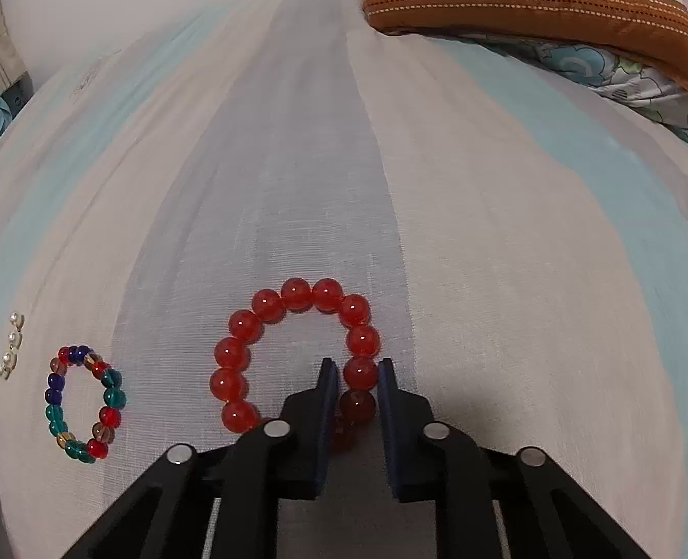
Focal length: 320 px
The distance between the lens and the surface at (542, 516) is 1.6 in.
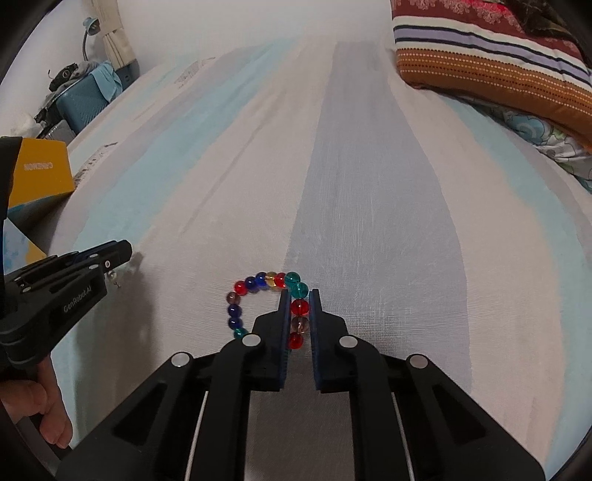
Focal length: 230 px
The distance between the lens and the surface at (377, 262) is 6.6 in.
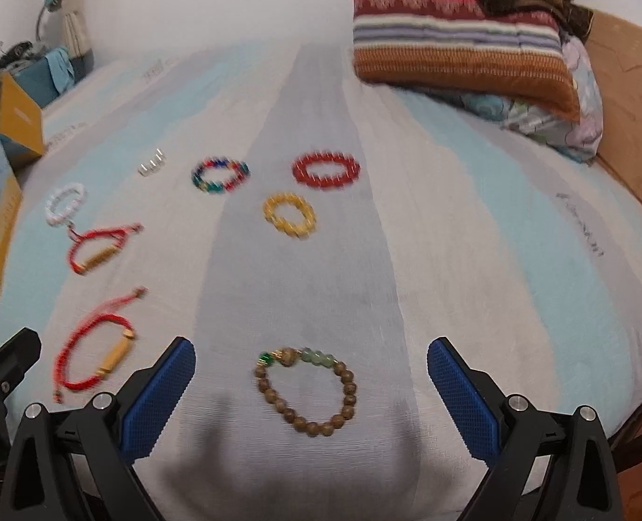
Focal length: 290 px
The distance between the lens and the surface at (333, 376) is 6.7 in.
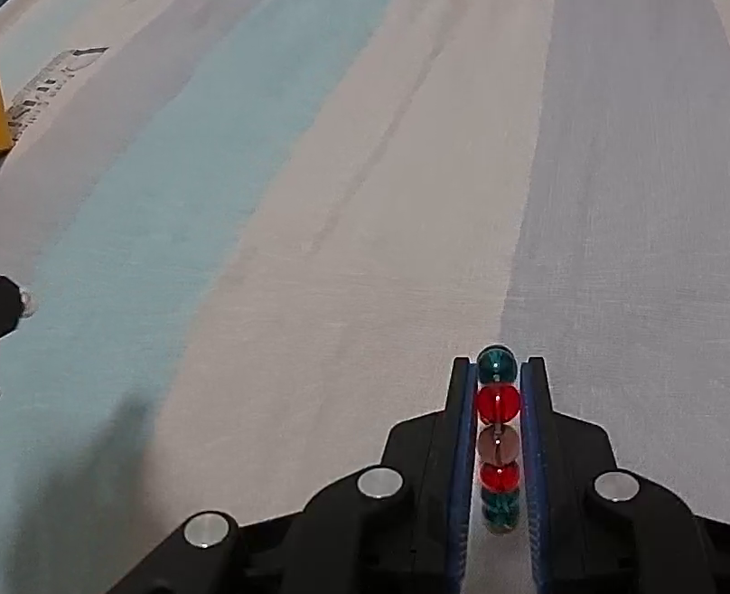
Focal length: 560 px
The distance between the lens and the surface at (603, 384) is 8.5 in.
